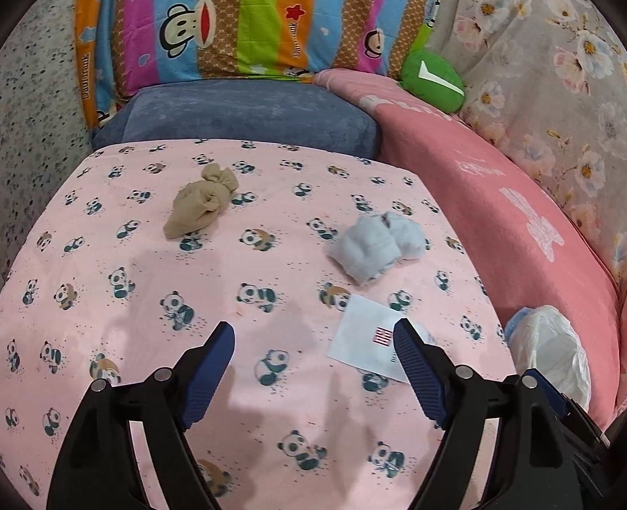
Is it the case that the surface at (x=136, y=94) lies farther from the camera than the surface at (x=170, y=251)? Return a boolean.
True

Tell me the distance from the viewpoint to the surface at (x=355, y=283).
256 mm

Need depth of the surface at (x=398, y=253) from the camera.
239 mm

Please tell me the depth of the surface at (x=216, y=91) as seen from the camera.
593 mm

